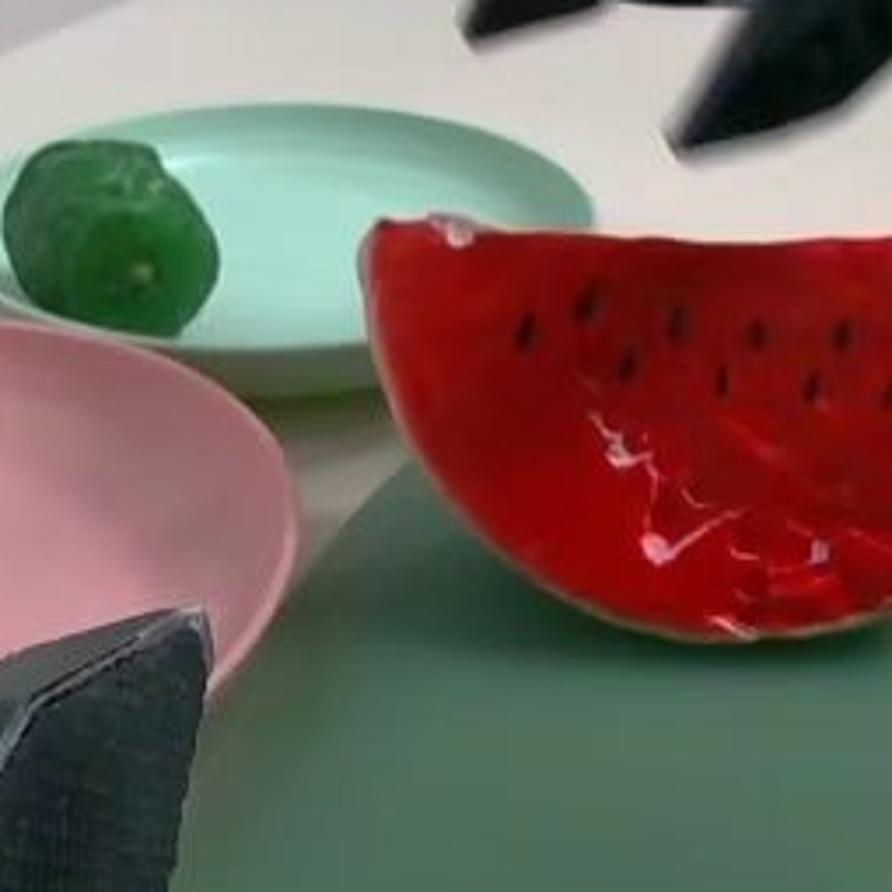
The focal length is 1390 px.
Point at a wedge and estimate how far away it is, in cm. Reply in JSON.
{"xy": [757, 428], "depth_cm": 27.4}
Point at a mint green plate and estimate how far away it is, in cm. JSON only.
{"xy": [362, 180], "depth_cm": 49.9}
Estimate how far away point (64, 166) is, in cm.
37.4
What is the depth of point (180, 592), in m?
0.292
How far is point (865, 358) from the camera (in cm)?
27.0
